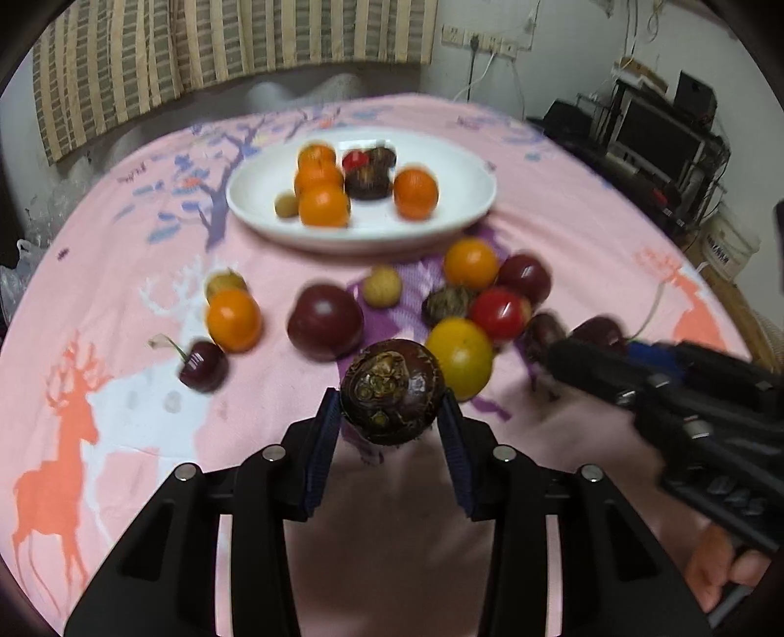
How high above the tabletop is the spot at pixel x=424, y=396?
It's 4.7 cm up.
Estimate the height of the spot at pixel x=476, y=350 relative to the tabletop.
It's 2.9 cm up.
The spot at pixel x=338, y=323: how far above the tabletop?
Its height is 2.6 cm.
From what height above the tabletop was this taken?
It's 14.6 cm up.
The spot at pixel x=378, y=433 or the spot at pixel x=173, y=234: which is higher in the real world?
The spot at pixel x=378, y=433 is higher.
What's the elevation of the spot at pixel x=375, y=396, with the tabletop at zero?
It's 4.6 cm up.
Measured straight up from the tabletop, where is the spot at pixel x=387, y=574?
Its height is 0.0 cm.
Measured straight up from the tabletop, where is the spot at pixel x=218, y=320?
Its height is 2.5 cm.
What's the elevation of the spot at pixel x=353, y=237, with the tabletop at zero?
Its height is 3.3 cm.
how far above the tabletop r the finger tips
The drop is 2.1 cm.
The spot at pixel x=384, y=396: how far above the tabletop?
Its height is 4.7 cm.
